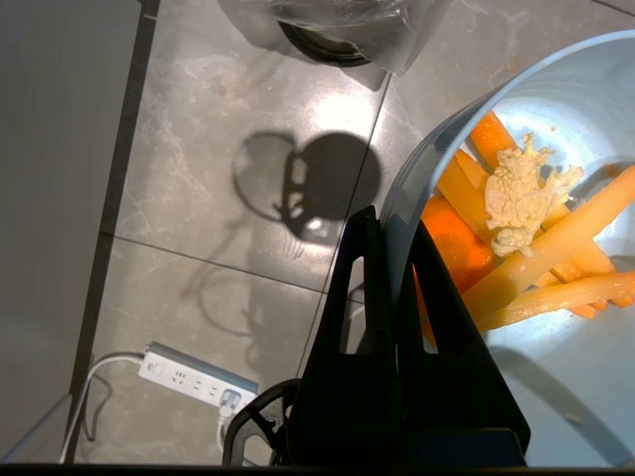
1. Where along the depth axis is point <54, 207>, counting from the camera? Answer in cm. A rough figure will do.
I'd estimate 51 cm.
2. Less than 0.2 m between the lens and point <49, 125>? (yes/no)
No
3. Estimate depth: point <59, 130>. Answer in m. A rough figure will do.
It's about 0.47 m away.
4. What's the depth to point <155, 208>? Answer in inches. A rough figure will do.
I'd estimate 29 in.
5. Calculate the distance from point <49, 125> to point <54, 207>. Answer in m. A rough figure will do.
I get 0.10 m.
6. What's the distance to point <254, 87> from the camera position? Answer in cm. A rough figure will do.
Roughly 69 cm from the viewpoint.
